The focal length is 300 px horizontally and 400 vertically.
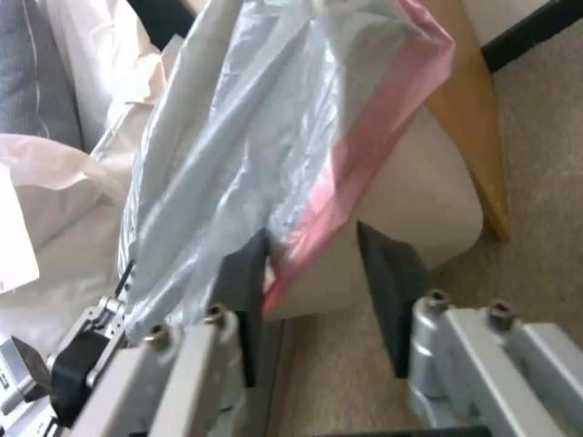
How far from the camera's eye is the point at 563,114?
49.5cm

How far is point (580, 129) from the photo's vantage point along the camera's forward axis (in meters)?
0.47

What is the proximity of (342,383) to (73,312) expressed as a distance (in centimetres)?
49.8

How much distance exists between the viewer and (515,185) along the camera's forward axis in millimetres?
508

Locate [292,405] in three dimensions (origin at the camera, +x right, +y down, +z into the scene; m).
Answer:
(0.003, 0.336, 0.702)

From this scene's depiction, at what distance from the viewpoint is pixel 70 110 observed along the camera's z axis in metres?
0.61

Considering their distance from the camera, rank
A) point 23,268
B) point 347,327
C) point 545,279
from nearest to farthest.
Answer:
1. point 23,268
2. point 545,279
3. point 347,327

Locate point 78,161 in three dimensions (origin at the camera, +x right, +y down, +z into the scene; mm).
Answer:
(-305, -63, 417)

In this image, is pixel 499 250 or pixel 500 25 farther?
pixel 500 25

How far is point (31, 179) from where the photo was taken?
1.207 feet

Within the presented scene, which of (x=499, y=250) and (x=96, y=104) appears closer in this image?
(x=499, y=250)

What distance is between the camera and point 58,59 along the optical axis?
0.59 meters

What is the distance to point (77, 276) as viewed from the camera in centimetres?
41.3

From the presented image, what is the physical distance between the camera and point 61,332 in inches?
15.16

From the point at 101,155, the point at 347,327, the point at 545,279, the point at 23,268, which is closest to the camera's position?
the point at 23,268

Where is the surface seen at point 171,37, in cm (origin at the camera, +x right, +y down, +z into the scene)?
(-28.9, -33.0, 70.3)

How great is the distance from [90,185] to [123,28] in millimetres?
353

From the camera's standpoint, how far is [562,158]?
0.47 meters

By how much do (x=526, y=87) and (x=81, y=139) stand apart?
92.4 centimetres

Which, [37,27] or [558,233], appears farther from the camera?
[37,27]

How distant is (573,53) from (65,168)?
0.85m

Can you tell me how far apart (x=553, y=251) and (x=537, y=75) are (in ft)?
0.95

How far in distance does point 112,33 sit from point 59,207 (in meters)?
0.37
